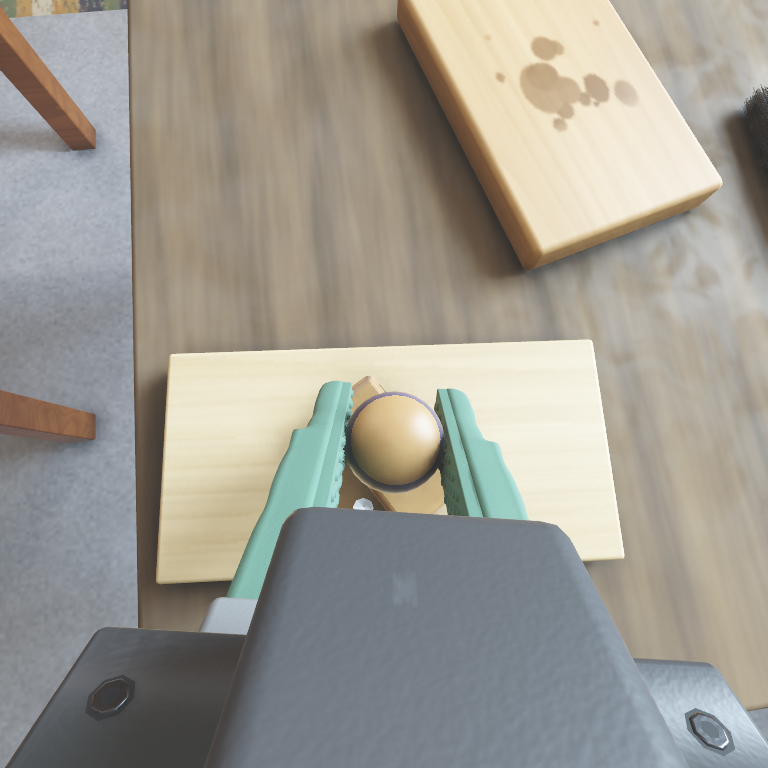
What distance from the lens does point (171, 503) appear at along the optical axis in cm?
19.5

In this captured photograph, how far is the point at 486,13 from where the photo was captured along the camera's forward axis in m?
0.252

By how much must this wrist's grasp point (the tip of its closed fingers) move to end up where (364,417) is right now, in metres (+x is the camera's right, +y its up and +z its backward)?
(-0.009, -0.002, 0.036)

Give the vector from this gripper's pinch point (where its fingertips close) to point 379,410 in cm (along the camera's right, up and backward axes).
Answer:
(-0.5, 0.0, 3.6)

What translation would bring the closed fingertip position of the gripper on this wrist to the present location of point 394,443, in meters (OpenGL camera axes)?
(0.000, -0.009, 0.042)

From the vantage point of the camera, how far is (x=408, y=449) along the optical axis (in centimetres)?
12.8

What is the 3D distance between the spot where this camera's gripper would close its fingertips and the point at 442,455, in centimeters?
3.8

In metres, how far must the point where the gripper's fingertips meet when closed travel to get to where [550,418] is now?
0.083

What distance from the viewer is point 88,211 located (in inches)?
40.60

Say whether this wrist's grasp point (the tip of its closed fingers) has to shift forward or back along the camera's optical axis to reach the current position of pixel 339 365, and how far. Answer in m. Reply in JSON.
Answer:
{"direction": "forward", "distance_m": 0.042}

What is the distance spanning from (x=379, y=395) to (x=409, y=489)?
0.096 ft

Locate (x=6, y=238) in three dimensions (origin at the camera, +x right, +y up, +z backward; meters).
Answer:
(-0.840, 0.324, -1.012)

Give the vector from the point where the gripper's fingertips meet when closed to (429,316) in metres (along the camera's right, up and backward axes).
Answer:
(0.020, 0.043, -0.067)

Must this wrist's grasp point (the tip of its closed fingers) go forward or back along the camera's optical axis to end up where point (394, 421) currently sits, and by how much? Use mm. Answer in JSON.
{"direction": "back", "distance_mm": 39}

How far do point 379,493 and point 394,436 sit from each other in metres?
0.063

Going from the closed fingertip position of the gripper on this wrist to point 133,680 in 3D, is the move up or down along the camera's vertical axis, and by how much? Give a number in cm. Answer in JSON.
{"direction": "down", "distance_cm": 2.6}

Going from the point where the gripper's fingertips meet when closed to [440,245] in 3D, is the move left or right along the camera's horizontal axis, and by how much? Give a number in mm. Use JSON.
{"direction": "right", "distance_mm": 27}

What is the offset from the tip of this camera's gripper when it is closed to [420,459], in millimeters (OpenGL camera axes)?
(7, -14, 39)

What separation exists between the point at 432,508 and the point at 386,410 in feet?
0.222

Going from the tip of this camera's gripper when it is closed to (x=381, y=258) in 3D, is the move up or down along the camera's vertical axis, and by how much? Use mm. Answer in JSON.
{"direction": "up", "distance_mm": 75}
